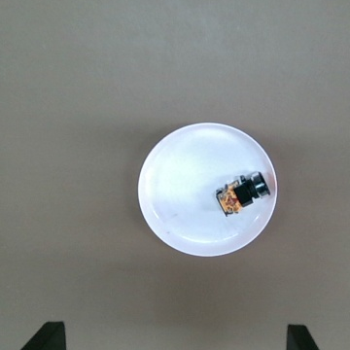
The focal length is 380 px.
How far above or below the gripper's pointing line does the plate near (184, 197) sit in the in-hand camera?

19 mm up relative to the gripper axis.

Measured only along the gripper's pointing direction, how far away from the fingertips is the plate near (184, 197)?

About 355 mm, forward only.

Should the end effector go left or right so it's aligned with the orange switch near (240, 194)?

Right for the orange switch near (240, 194).

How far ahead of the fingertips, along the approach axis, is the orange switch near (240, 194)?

325 mm along the approach axis.

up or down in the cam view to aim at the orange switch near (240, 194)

In the picture, up.

